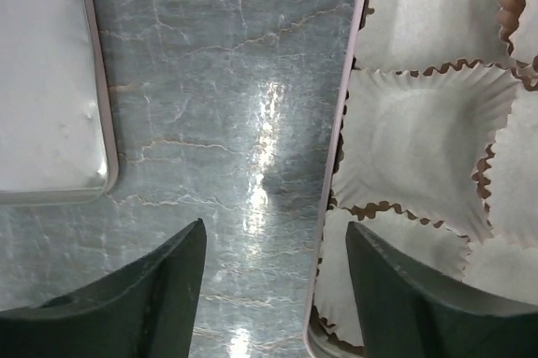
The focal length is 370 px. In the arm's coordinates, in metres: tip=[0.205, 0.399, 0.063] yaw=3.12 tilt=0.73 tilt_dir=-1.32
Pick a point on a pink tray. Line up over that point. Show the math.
Pink tray: at (325, 348)
Where the gripper would land: (298, 204)
Offset right in the picture ≈ 0.017 m
Offset up in the picture ≈ -0.071 m
Picture right, in the arm's axes = (cos(yaw), sin(yaw)) = (cos(3.12), sin(3.12)) = (-1.000, 0.022)
Picture up, in the arm's axes = (-sin(yaw), cos(yaw)) = (-0.022, -1.000)
Move = offset right × picture right + offset up × picture up = 0.017 × (-1.000, 0.022) + (-0.071) × (-0.022, -1.000) = (-0.015, 0.071) m
Target = tip + move = (0.205, 0.399) + (-0.015, 0.071) = (0.190, 0.470) m
Length of the move = √((-0.015)² + 0.071²) = 0.073 m
Lined up before the move (within 0.02 m)? 0.073 ≥ 0.02, so no
